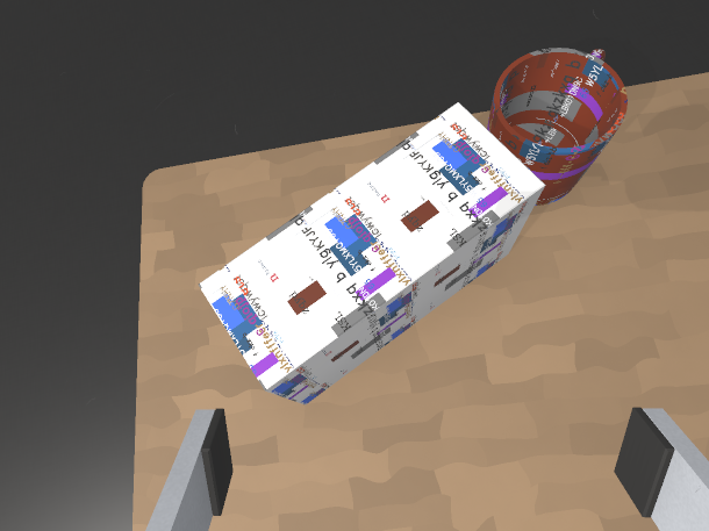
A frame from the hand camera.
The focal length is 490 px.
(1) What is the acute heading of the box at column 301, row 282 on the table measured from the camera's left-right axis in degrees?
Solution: 36 degrees
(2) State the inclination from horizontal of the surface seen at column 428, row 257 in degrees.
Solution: 0 degrees
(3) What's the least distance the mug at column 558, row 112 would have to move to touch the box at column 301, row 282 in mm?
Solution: 26 mm
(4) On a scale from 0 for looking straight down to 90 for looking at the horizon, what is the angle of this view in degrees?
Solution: 21 degrees
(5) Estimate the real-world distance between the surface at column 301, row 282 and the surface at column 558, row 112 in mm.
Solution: 274 mm
